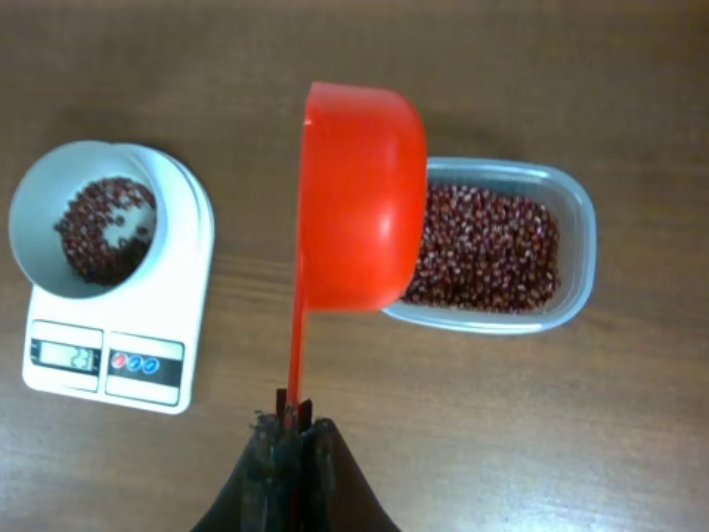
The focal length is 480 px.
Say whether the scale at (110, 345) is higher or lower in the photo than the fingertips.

higher

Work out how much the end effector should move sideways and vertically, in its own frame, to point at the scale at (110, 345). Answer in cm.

left by 16.9 centimetres; down by 16.2 centimetres

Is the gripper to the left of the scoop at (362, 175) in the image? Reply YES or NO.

YES

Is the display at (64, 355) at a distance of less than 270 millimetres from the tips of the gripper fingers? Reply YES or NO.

NO

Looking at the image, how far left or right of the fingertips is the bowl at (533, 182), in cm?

right by 16.2 centimetres

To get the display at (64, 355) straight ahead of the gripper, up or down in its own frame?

down

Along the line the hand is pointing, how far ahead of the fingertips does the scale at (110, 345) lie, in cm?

27.3 centimetres

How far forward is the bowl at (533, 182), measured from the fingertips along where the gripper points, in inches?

10.4 inches

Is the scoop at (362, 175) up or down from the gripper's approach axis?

up

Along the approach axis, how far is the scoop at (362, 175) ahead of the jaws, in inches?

0.9 inches

